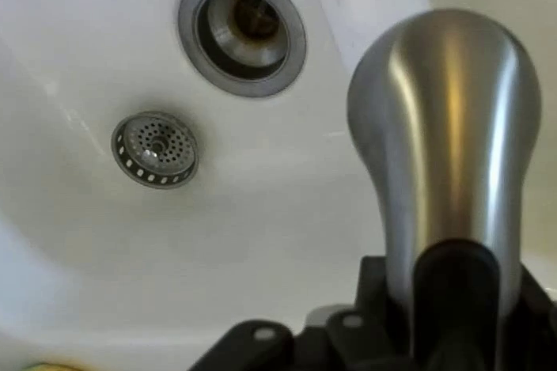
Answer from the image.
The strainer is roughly 83 mm across.
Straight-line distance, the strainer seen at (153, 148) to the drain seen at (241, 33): 150 mm.
